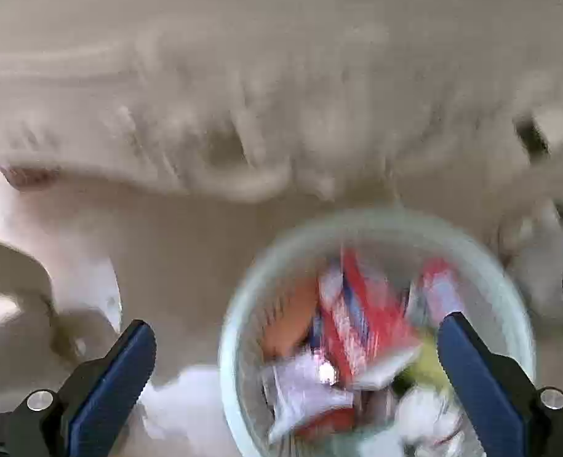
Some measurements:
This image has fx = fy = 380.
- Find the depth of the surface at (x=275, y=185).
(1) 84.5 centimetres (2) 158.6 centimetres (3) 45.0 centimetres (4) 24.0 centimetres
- 4
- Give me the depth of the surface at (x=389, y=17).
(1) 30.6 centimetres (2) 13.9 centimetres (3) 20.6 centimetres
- 2
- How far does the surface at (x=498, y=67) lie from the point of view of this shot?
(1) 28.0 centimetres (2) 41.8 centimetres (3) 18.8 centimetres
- 3
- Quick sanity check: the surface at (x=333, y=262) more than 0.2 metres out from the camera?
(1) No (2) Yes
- 2
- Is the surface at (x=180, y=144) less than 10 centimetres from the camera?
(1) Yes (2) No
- 2
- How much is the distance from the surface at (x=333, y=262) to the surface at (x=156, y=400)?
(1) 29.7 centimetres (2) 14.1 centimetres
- 1
